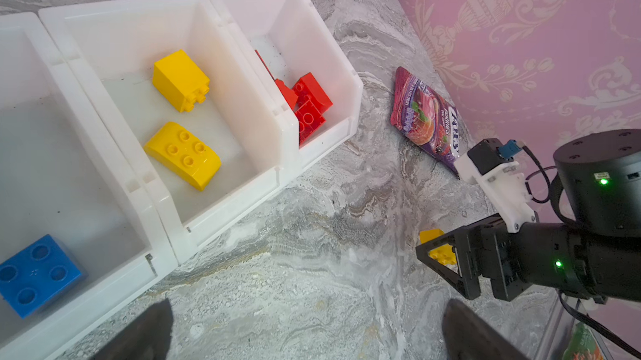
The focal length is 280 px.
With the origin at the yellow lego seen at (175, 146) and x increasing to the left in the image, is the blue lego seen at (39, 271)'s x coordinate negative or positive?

Positive.

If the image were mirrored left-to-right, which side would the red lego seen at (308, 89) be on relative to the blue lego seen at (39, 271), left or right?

Left.

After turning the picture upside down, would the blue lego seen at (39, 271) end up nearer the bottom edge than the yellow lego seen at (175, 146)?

No.

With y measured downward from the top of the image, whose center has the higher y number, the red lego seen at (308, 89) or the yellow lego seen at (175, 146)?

The yellow lego.

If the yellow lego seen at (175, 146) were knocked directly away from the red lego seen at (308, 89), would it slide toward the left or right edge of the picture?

Left.

